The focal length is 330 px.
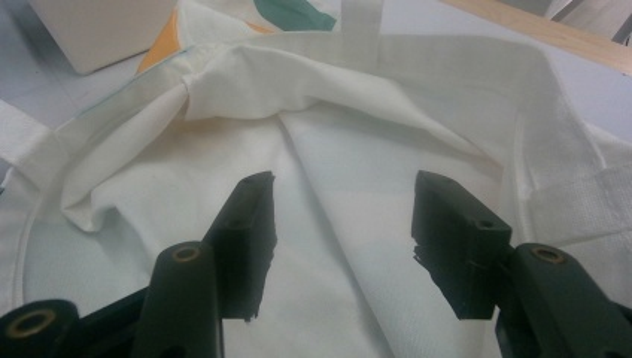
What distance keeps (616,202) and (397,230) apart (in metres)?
0.10

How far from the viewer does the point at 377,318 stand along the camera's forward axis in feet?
0.51

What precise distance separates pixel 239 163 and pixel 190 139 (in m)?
0.04

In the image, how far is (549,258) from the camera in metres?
0.06

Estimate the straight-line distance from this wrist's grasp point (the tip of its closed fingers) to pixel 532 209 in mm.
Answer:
83

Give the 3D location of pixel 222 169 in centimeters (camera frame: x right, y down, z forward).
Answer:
(-6.3, -0.6, 22.1)

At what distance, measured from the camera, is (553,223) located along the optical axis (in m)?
0.12

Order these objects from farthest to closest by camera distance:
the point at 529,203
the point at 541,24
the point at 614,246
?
1. the point at 541,24
2. the point at 529,203
3. the point at 614,246

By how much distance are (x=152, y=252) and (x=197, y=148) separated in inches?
3.14

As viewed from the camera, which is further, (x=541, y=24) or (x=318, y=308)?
(x=541, y=24)

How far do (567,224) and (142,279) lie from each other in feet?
0.67

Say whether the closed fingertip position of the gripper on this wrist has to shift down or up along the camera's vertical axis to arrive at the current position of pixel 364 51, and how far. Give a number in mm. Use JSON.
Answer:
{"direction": "up", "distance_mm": 84}

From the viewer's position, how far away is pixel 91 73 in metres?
0.31

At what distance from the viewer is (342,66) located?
0.679ft

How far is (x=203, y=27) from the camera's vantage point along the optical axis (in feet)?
0.82

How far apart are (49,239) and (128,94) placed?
102 mm

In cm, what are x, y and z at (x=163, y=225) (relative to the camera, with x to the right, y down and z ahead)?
(-9.1, 2.8, 19.2)

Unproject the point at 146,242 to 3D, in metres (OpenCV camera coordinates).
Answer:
(-0.097, 0.037, 0.185)

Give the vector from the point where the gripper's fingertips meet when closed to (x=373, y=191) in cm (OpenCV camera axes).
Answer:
(2.6, 0.1, 8.2)

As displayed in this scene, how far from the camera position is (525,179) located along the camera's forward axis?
0.14 meters

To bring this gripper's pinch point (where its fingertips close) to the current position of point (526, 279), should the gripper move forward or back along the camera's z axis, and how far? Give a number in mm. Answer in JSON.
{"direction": "back", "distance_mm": 52}

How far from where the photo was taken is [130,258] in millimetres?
190

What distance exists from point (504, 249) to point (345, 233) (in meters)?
0.11

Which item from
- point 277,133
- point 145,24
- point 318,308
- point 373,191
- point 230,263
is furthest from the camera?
point 145,24

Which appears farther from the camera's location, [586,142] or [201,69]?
[201,69]

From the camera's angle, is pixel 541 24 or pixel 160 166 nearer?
pixel 160 166

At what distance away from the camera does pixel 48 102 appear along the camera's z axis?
282 mm
